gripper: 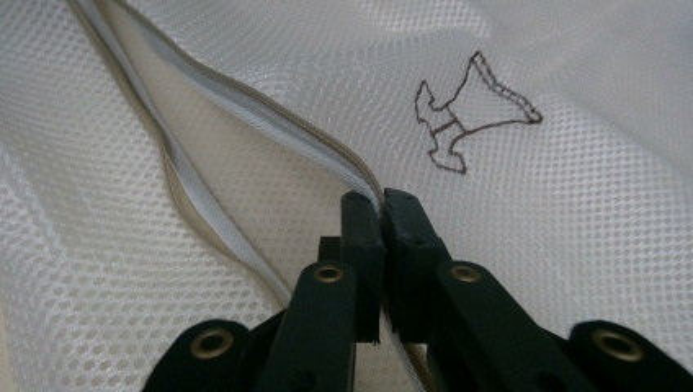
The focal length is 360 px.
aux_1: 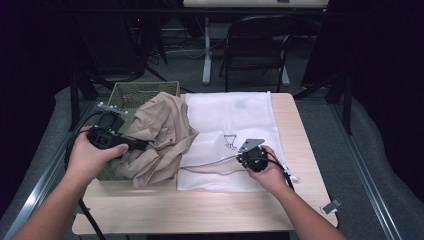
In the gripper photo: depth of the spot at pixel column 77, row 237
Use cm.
Roughly 11.0cm.

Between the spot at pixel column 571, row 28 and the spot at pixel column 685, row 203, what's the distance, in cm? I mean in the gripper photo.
Roughly 12.5cm.

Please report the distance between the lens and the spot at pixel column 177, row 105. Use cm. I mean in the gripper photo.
Roughly 14.8cm.

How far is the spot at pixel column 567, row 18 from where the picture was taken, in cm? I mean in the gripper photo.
Roughly 22.5cm.

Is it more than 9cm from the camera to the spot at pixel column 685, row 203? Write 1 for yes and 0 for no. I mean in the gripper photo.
1

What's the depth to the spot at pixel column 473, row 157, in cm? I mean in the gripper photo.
Roughly 16.4cm.

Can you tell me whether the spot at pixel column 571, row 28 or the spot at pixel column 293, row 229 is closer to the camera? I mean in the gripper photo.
The spot at pixel column 293, row 229.

